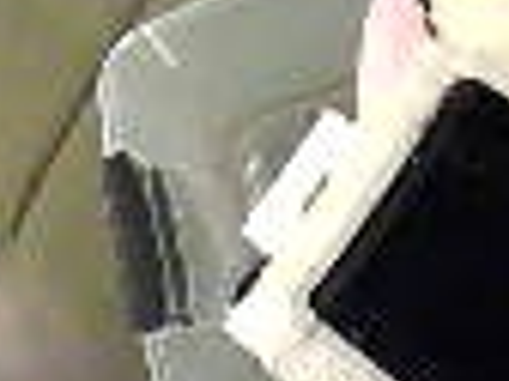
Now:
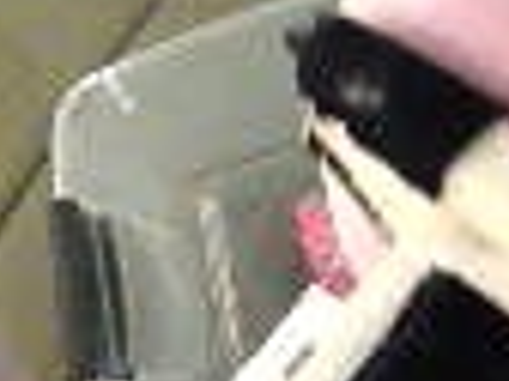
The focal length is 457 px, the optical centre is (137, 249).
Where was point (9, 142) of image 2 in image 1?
[39, 95]
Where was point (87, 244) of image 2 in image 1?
[141, 198]
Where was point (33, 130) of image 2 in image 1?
[64, 82]
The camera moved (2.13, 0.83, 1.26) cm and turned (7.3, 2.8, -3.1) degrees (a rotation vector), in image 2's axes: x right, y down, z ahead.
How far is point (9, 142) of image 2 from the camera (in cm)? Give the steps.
In image 1: (39, 95)
Lens distortion: too large to triangulate
Depth: about 62.4 cm
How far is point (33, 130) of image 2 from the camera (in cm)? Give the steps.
In image 1: (64, 82)
Lens distortion: too large to triangulate
Depth: about 61.0 cm
